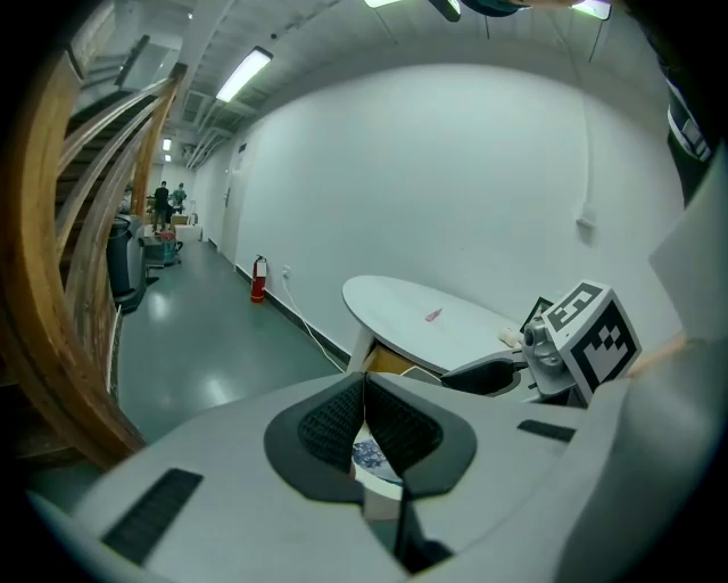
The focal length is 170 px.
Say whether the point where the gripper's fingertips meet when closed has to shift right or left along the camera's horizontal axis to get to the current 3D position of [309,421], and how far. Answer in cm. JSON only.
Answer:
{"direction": "left", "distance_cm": 2.9}

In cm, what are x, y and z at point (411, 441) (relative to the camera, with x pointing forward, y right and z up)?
(6.0, 2.2, -6.9)

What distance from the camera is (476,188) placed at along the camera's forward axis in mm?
675

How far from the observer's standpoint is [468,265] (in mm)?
746

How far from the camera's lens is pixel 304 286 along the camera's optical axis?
1371mm

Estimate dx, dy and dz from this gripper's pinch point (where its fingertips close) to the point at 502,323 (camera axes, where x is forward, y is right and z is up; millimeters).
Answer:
(445, 534, -92)

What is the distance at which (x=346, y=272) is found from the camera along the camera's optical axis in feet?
3.706

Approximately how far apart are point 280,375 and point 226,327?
66.3 centimetres

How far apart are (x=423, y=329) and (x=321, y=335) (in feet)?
3.636

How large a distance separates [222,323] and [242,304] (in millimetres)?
372

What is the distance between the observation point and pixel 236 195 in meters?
2.089

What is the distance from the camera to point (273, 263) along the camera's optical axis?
5.224ft

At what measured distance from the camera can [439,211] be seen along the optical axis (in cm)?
78.4

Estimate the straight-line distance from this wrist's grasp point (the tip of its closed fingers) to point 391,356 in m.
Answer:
0.379

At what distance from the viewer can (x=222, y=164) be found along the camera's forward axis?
2600 millimetres

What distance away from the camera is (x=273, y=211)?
152.6 cm

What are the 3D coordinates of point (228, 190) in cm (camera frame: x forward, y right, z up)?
(232.1, -233.3, 166.7)

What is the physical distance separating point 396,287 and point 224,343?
1269 mm

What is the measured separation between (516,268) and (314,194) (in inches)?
54.00

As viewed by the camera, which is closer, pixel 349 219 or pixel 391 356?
pixel 391 356

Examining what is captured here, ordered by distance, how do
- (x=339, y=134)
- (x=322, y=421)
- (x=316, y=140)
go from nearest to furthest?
(x=322, y=421)
(x=339, y=134)
(x=316, y=140)

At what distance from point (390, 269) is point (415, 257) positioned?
0.156 meters

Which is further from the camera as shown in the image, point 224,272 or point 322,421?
point 224,272

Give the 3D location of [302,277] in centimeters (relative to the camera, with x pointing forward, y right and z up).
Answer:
(137.3, -49.6, 7.6)

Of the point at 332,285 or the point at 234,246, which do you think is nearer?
the point at 332,285

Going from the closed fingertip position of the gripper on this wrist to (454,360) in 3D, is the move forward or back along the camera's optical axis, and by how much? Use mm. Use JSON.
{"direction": "forward", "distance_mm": 154}

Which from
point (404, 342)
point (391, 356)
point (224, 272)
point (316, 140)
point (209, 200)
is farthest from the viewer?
point (209, 200)
